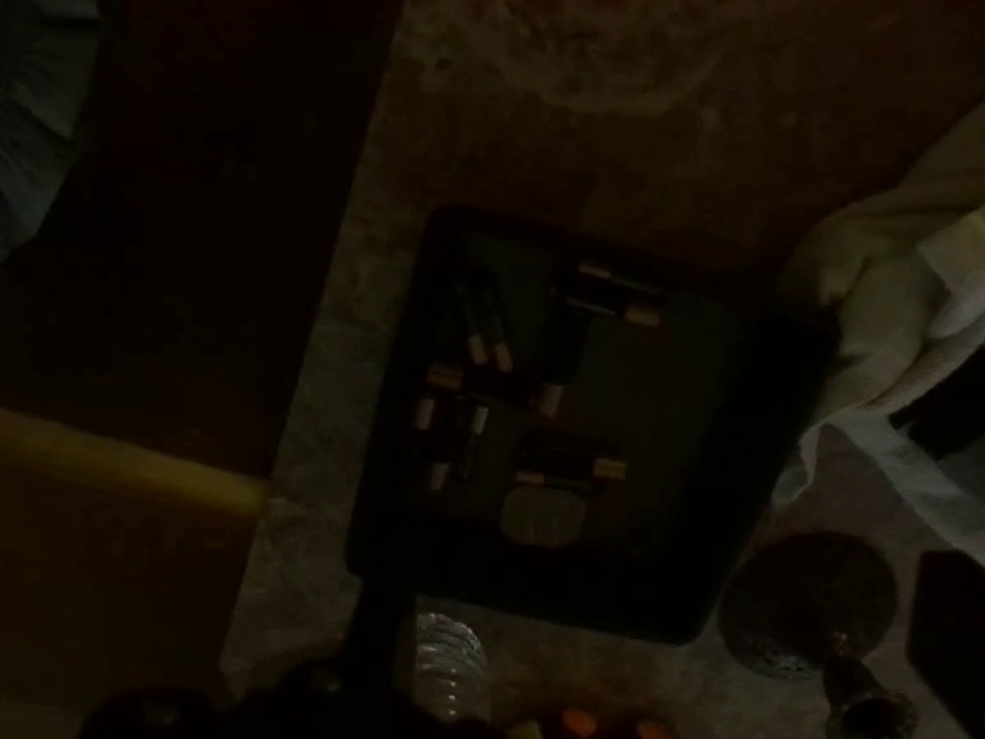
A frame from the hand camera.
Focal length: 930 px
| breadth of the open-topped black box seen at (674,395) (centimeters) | 18 |
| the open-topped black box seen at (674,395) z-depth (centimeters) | 43 |
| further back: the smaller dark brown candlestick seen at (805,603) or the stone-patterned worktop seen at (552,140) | smaller dark brown candlestick |
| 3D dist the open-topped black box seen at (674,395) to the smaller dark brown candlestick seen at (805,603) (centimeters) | 14 |
